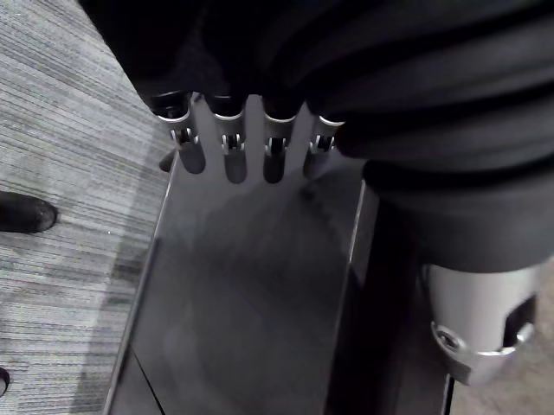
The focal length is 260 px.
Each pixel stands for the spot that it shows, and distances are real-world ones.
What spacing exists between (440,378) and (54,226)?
0.609 metres

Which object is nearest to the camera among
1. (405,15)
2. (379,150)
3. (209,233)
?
(405,15)

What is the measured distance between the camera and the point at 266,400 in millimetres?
136

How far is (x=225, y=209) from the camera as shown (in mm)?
228

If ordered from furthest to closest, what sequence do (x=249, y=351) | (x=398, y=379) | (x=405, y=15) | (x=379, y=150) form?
(x=249, y=351) > (x=398, y=379) > (x=379, y=150) > (x=405, y=15)

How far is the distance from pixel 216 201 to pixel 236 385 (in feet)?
0.489

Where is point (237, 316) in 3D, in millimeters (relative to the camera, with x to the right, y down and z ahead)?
(-31, 69, 175)

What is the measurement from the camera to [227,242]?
8.39 inches

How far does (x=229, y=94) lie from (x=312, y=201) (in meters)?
0.079

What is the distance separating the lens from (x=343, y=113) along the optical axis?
6.7 cm

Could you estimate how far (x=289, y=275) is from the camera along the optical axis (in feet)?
0.485

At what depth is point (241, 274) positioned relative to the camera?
0.608 ft

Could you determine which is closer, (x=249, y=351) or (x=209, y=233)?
(x=249, y=351)

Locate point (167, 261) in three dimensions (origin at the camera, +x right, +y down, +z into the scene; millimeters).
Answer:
(-136, 55, 307)

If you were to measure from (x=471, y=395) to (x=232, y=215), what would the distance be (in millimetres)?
200

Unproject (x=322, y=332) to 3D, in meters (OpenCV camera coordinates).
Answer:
(0.018, 0.054, 0.121)

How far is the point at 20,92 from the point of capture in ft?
1.430

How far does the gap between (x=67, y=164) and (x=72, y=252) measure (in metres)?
0.164

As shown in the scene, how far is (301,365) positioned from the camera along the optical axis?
125 mm

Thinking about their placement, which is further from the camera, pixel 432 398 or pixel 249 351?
pixel 249 351

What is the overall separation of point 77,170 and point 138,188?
10.6cm

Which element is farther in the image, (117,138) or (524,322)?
(117,138)

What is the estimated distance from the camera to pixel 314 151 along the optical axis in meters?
0.137
